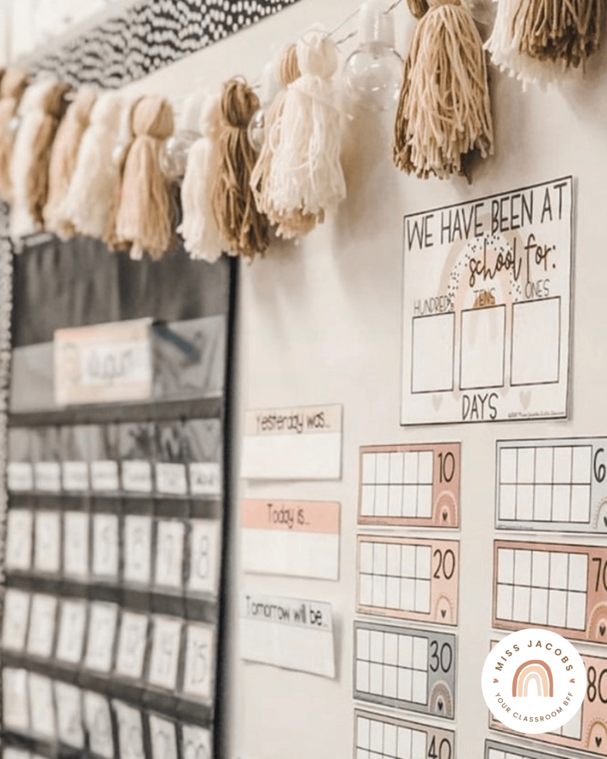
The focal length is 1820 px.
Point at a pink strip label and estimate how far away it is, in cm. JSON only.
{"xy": [291, 515], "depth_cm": 173.6}
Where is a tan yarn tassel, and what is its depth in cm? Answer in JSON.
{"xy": [264, 160], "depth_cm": 167.9}
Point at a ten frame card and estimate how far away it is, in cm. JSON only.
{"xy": [410, 485], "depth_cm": 160.7}
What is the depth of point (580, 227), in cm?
147.0
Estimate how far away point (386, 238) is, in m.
1.65
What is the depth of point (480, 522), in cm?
153.8
